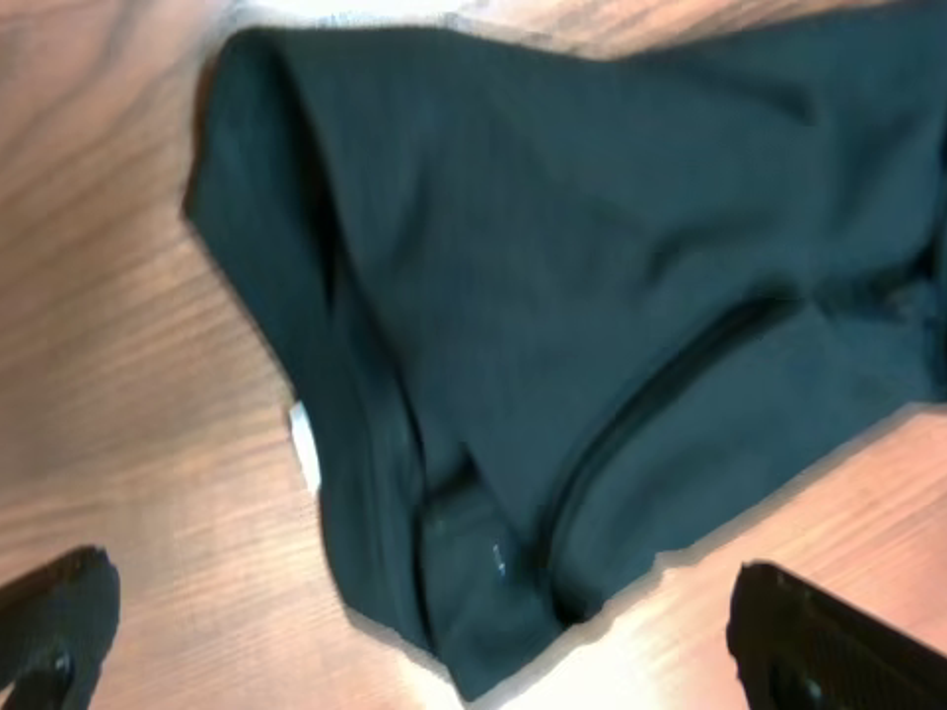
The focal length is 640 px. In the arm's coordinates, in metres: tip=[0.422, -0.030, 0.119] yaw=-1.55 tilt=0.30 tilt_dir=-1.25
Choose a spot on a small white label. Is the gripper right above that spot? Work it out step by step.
Small white label: at (300, 426)
Where the gripper would land: (319, 329)
Offset right in the image ≈ -0.008 m
Offset up in the image ≈ -0.034 m
Image right, in the arm's axes = (cos(yaw), sin(yaw)) = (cos(-1.55), sin(-1.55)) = (0.021, -1.000)
Image up, in the arm's axes = (-sin(yaw), cos(yaw)) = (1.000, 0.021)
Move = offset right × image right + offset up × image up = -0.008 × (0.021, -1.000) + (-0.034) × (1.000, 0.021) = (-0.034, 0.007) m
Target = tip + move = (0.422, -0.030) + (-0.034, 0.007) = (0.388, -0.023) m
Length of the move = √((-0.034)² + 0.007²) = 0.035 m
Lined up (within 0.02 m)? 0.035 ≥ 0.02, so no
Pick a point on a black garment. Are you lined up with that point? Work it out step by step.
Black garment: at (608, 275)
Where the gripper would land: (319, 329)
Offset right in the image ≈ 0.100 m
Offset up in the image ≈ 0.013 m
Image right, in the arm's axes = (cos(yaw), sin(yaw)) = (cos(-1.55), sin(-1.55)) = (0.021, -1.000)
Image up, in the arm's axes = (-sin(yaw), cos(yaw)) = (1.000, 0.021)
Move = offset right × image right + offset up × image up = 0.100 × (0.021, -1.000) + 0.013 × (1.000, 0.021) = (0.015, -0.100) m
Target = tip + move = (0.422, -0.030) + (0.015, -0.100) = (0.437, -0.130) m
Length of the move = √(0.015² + (-0.100)²) = 0.101 m
Lined up (within 0.02 m)? 0.101 ≥ 0.02, so no
